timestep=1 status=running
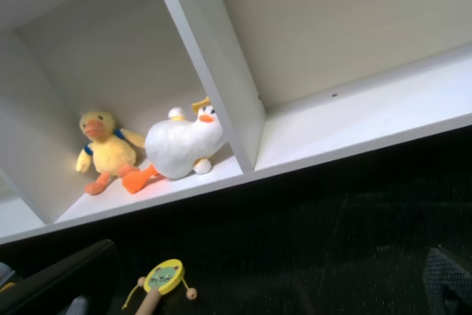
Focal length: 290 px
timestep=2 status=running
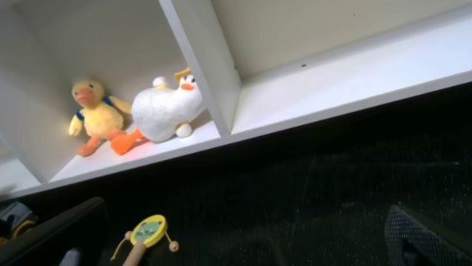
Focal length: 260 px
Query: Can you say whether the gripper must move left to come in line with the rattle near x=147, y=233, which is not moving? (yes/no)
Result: Yes
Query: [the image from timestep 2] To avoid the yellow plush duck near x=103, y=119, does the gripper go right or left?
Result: Right
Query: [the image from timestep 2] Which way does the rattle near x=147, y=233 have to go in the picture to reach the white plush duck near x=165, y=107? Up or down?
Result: Up
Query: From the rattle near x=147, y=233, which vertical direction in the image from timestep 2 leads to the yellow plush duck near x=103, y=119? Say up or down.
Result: Up
